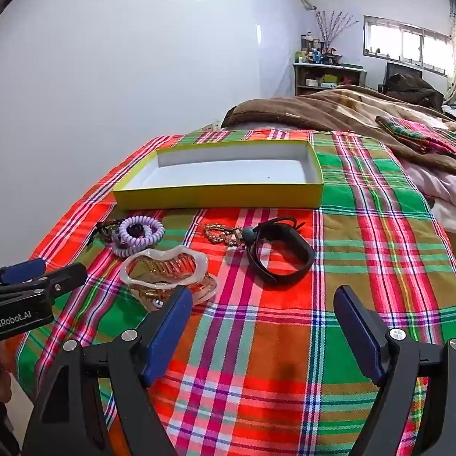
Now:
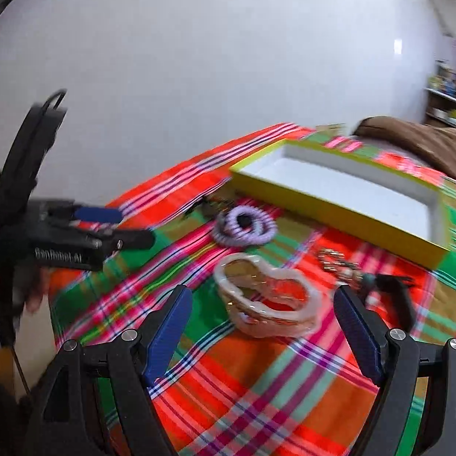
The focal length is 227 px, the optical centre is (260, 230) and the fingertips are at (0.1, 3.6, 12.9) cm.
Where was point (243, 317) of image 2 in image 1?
[156, 303]
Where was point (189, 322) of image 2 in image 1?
[118, 329]
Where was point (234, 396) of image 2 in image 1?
[178, 375]
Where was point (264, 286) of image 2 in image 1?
[165, 274]
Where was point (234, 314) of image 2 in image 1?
[148, 305]
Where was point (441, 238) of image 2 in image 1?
[317, 179]
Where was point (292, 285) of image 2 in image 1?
[183, 261]
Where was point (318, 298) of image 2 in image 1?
[203, 259]
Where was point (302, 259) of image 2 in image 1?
[192, 241]
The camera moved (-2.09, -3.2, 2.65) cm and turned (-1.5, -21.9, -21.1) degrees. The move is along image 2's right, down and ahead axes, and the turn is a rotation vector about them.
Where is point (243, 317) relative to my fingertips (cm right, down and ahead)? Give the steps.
Same point in image 1: (156, 303)
Lens distortion: significant, but it mostly cancels in the depth
Without the rotation = (156, 303) rotated by (1.5, 21.9, 21.1) degrees = (232, 267)
Shift in y = 267 - 317 = -50 px
Pixels from centre = 267 - 230 = 37 px
Depth = (focal length × move down - pixels from centre × move ahead) / shift = (227 × (-3.2) - 37 × 2.65) / (-50) = (-726.4 - 98.05) / (-50) = -824.45 / (-50) = 16.5 cm
Right of the camera ≈ -1.3 cm
Down from the camera ≈ 6.7 cm
Offset = (right, down, depth) - fingertips = (-1.3, 6.7, 16.5) - (0.1, 3.6, 12.9) = (-1.4, 3.1, 3.6) cm
Would the fingertips close on that exact spot? no
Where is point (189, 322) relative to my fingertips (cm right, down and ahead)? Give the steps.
Same point in image 1: (118, 329)
Lens distortion: significant, but it mostly cancels in the depth
Without the rotation = (118, 329) rotated by (1.5, 21.9, 21.1) degrees = (199, 273)
Shift in y = 273 - 322 = -49 px
Pixels from centre = 273 - 230 = 43 px
Depth = (focal length × move down - pixels from centre × move ahead) / shift = (227 × (-3.2) - 43 × 2.65) / (-49) = (-726.4 - 113.95) / (-49) = -840.35 / (-49) = 17.2 cm
Right of the camera ≈ -5.9 cm
Down from the camera ≈ 7.6 cm
Offset = (right, down, depth) - fingertips = (-5.9, 7.6, 17.2) - (0.1, 3.6, 12.9) = (-6.0, 4.0, 4.3) cm
Would the fingertips close on that exact spot? no
